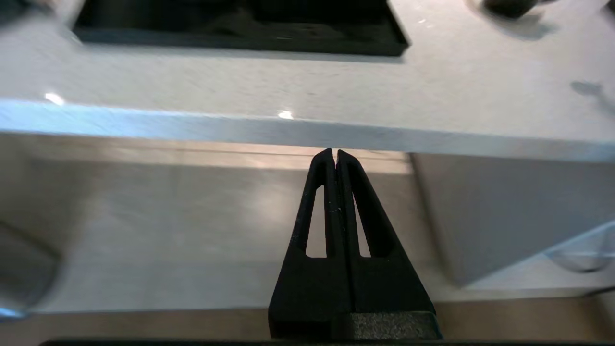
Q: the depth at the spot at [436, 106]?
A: 13.6 in
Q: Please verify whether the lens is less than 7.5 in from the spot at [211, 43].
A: no
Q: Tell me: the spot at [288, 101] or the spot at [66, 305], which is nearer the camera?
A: the spot at [288, 101]
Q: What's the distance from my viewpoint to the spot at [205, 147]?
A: 52.4 in
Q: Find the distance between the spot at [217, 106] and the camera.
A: 11.7 in
